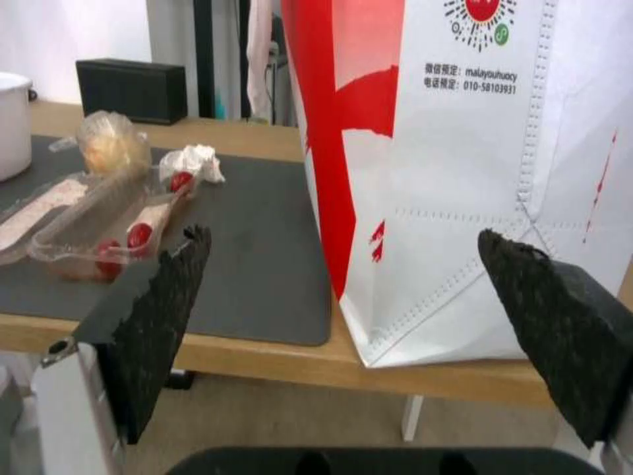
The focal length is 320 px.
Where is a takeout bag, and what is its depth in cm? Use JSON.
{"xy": [455, 117], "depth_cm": 20.1}
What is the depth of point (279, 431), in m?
1.113
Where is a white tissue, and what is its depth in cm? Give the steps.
Location: (196, 159)
Opposite edges: (160, 161), (219, 164)
Size in pixels = √((219 - 160)² + (164 - 161)²) = 59 px
Actual size ≈ 8.9 cm
Depth = focal length × actual size / size in pixels = 320 × 8.9 / 59 = 48.3 cm
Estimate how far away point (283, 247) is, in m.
0.378
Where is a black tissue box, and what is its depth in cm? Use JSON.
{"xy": [144, 91], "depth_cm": 73.3}
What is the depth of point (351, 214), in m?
0.238
